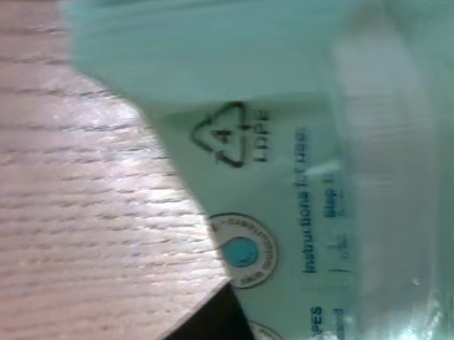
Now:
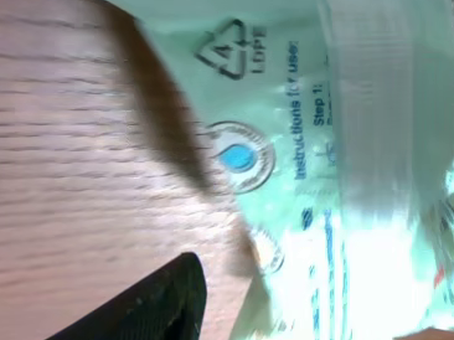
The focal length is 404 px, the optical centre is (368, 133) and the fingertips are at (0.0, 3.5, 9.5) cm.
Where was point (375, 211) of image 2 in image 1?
[394, 309]
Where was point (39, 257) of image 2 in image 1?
[24, 329]
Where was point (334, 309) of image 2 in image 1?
out of view
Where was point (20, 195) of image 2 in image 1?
[4, 267]
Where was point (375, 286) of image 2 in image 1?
out of view
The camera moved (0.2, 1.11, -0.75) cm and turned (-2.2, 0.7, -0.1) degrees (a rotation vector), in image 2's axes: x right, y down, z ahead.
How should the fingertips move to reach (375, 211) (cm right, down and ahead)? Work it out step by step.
Same point in image 1: (394, 309)
Lens distortion: small
Without the rotation = (394, 309) rotated by (2.2, -0.7, 0.1) degrees = (388, 291)
Shift in y = 291 - 211 = 80 px
Pixels from centre = 291 - 133 = 158 px
Depth = (focal length * move down - pixels from centre * move ahead) / shift = (404 * 1.11 - 158 * (-0.75)) / 80 = (448.44 - (-118.5)) / 80 = 566.94 / 80 = 7.1 cm
Right of the camera = (x - centre x) * depth / focal length = (375 - 368) * 7.1 / 404 = 0.1 cm
Down from the camera = (y - centre y) * depth / focal length = (211 - 133) * 7.1 / 404 = 1.4 cm
From the fingertips = (right, down, depth) - fingertips = (0.1, 1.4, 7.1) - (0.0, 3.5, 9.5) = (0.1, -2.1, -2.4) cm
Between the fingers? no
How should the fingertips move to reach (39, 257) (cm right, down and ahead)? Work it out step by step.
Same point in image 1: (24, 329)
Lens distortion: small
Without the rotation = (24, 329) rotated by (2.2, -0.7, 0.1) degrees = (21, 312)
Shift in y = 312 - 257 = 55 px
Pixels from centre = 312 - 133 = 179 px
Depth = (focal length * move down - pixels from centre * move ahead) / shift = (404 * 1.11 - 179 * (-0.75)) / 55 = (448.44 - (-134.25)) / 55 = 582.69 / 55 = 10.6 cm
Right of the camera: about -8.8 cm
Down from the camera: about 3.3 cm
From the fingertips = (right, down, depth) - fingertips = (-8.8, 3.3, 10.6) - (0.0, 3.5, 9.5) = (-8.8, -0.2, 1.1) cm
Between the fingers? no
